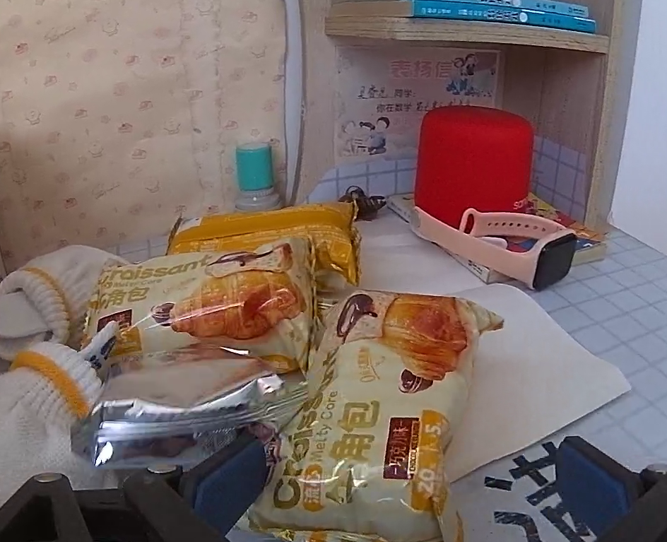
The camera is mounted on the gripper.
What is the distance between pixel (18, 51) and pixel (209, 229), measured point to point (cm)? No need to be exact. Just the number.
20
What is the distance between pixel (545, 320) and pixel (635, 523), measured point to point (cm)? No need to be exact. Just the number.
21
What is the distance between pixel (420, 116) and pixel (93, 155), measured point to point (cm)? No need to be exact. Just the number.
25
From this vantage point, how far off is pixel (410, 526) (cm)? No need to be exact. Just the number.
12
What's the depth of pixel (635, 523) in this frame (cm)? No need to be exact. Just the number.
7
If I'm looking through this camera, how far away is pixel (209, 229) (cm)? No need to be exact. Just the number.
30
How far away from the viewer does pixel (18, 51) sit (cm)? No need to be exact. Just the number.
30
